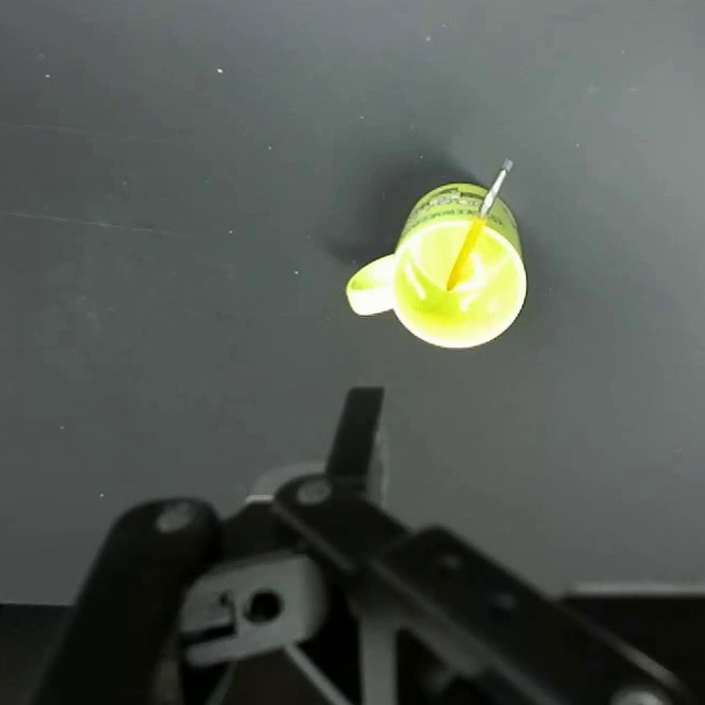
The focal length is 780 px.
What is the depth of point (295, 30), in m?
0.523
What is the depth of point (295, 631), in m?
0.115
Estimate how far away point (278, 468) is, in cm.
67.2
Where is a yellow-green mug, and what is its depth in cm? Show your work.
Location: (453, 319)
Endpoints: (402, 232), (509, 326)
Size in pixels = sqrt((509 - 402)^2 + (326 - 232)^2) = 142 px
Real size: about 9.0 cm
Distance = focal length * real size / size in pixels = 780 * 9.0 / 142 = 49.4 cm
